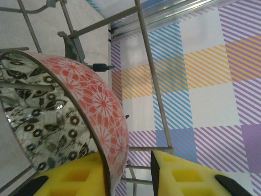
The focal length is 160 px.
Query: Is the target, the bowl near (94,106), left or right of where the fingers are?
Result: Left, that's it.
